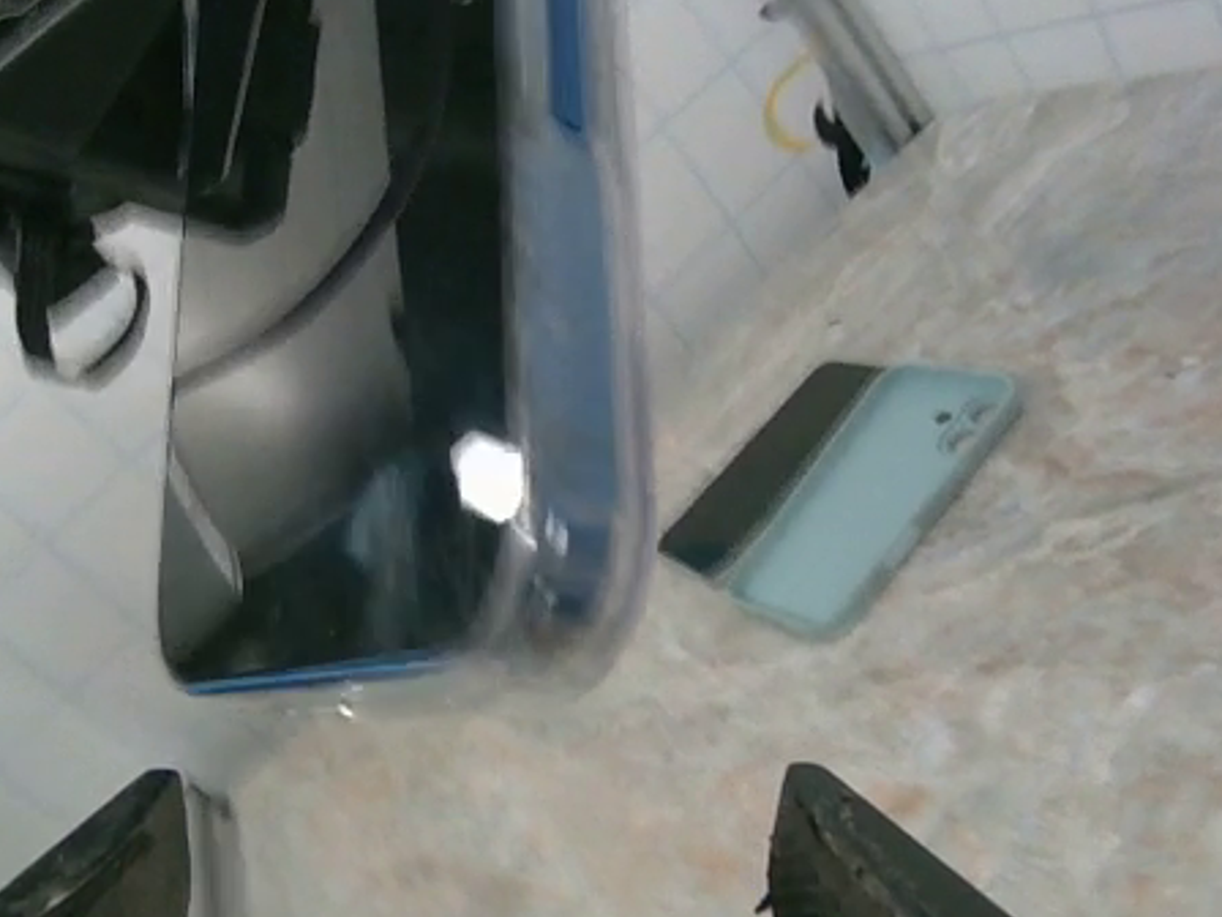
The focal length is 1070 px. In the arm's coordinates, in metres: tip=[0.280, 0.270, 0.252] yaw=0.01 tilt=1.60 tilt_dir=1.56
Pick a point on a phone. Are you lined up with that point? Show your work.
Phone: at (328, 380)
Spot straight below the gripper: (483, 823)
Offset right in the picture ≈ 0.008 m, after correcting for the viewing angle (in raw pixels, the point is left of the landing spot)
Offset up in the picture ≈ 0.024 m
Picture right, in the arm's axes = (cos(yaw), sin(yaw)) = (cos(0.01), sin(0.01)) = (1.000, 0.010)
Picture up, in the arm's axes = (-sin(yaw), cos(yaw)) = (-0.010, 1.000)
Move = offset right × picture right + offset up × picture up = 0.008 × (1.000, 0.010) + 0.024 × (-0.010, 1.000) = (0.008, 0.024) m
Goal = tip + move = (0.280, 0.270) + (0.008, 0.024) = (0.288, 0.294) m
Length of the move = √(0.008² + 0.024²) = 0.025 m
Lined up (within 0.02 m)? 0.025 ≥ 0.02, so no
